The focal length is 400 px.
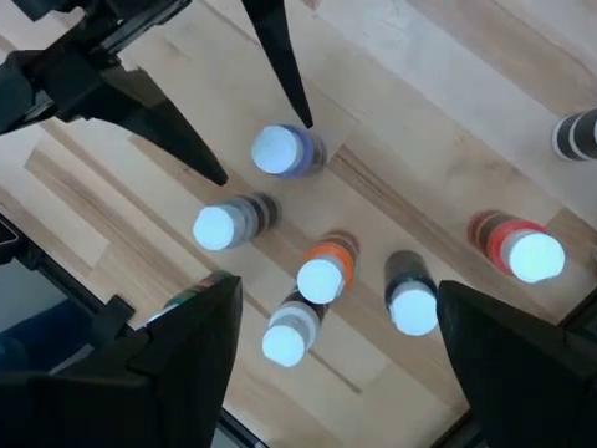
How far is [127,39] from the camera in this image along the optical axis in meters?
0.181

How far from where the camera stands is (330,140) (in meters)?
0.320

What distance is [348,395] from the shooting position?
0.344 meters

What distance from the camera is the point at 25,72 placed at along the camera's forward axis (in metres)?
0.166

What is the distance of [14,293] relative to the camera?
142.6 cm

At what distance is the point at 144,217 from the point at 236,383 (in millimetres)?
172

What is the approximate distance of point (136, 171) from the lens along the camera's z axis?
1.177 ft

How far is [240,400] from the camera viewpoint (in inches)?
14.44

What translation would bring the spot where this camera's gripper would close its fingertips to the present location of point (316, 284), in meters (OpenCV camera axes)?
(-0.002, 0.016, 0.126)

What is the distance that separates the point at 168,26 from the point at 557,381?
0.363 m

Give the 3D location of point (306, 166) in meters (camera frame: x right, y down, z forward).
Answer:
(0.005, -0.036, 0.253)

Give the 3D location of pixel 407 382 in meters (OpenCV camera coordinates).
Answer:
(0.090, 0.132, 0.332)

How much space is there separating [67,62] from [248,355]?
0.269 metres

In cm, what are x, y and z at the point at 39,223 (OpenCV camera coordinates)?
(-24.8, -0.1, 38.7)

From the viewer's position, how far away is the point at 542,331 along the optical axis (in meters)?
0.074

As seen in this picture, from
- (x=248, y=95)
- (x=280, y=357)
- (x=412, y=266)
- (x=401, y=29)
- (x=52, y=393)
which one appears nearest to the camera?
(x=52, y=393)

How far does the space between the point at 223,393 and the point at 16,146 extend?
396 millimetres

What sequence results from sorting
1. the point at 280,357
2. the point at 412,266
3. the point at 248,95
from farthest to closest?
the point at 248,95 → the point at 412,266 → the point at 280,357

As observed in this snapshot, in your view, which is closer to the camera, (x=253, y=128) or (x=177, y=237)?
(x=253, y=128)

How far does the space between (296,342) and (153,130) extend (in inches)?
5.62

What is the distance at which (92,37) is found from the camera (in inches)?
6.77

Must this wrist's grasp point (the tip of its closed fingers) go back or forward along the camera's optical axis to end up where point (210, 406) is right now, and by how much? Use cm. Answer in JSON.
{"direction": "back", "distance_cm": 2.6}

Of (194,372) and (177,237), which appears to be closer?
(194,372)

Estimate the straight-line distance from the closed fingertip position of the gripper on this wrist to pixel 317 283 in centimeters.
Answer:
12.6

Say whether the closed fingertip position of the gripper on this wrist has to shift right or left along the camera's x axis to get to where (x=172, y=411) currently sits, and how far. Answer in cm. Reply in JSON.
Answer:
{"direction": "left", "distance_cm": 3.2}

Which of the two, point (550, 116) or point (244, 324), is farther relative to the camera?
point (244, 324)
